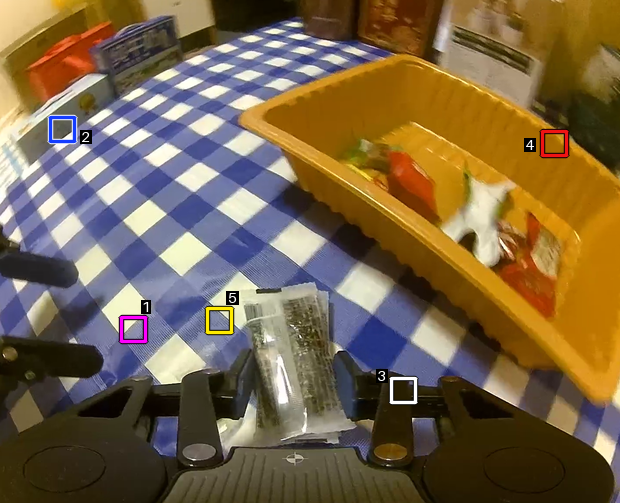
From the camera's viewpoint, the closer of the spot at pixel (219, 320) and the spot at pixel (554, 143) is the spot at pixel (219, 320).
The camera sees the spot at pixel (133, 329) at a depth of 17.9 cm.
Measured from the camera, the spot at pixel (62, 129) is 57.4 cm away.
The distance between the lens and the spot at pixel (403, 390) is 7.9 cm.
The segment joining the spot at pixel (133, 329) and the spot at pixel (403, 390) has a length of 16.9 cm.
